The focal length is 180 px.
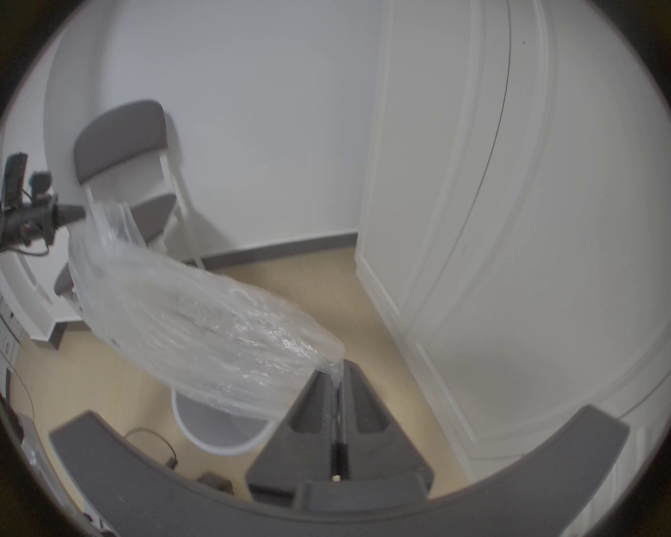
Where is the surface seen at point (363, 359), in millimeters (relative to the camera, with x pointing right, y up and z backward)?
(93, -293, -552)

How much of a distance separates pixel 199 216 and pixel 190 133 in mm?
337

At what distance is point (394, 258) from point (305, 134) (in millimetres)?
559

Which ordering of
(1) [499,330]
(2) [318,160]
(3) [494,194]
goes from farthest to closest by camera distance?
(2) [318,160], (1) [499,330], (3) [494,194]

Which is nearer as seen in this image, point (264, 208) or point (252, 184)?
point (252, 184)

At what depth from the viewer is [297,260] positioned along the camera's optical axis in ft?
2.980

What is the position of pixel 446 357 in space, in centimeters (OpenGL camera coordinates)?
(25.5, -20.1, -35.3)

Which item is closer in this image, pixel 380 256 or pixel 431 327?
pixel 431 327

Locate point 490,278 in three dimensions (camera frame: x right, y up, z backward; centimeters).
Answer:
(25.0, -1.3, -23.7)

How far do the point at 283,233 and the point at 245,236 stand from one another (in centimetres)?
18.0

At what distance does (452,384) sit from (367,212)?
0.558 m

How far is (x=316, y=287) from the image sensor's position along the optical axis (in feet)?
2.562

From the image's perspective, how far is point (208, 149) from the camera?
491 millimetres

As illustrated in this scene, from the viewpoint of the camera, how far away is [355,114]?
0.574 m

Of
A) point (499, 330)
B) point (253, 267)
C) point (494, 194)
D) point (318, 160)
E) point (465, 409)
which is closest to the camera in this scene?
point (494, 194)

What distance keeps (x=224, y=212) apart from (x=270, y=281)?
1.193 ft

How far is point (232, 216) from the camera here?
2.278 ft

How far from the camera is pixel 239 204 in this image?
0.674 meters

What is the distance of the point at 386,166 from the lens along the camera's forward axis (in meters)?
0.443

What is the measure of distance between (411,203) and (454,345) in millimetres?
330

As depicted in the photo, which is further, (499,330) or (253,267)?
(253,267)

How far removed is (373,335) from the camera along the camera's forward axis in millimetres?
619

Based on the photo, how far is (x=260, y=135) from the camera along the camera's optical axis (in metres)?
0.531
